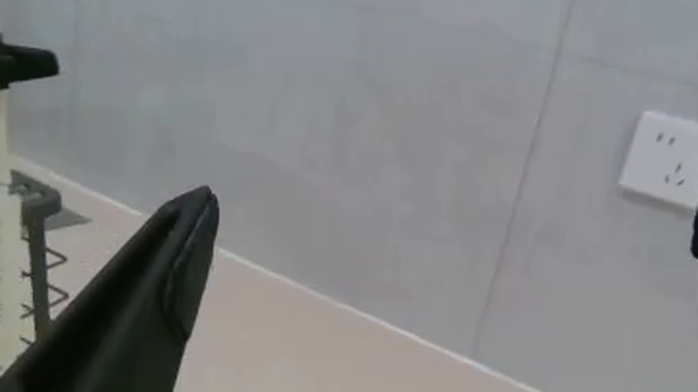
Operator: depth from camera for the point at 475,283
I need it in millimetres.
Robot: Roughly 772 mm
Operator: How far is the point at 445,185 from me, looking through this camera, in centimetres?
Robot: Roughly 77.1 cm
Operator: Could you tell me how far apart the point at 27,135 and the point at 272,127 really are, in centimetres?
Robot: Roughly 56.0 cm
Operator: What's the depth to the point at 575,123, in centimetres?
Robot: Roughly 67.2 cm
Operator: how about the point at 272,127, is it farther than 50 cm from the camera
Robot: Yes
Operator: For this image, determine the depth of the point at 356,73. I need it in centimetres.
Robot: Roughly 80.9 cm
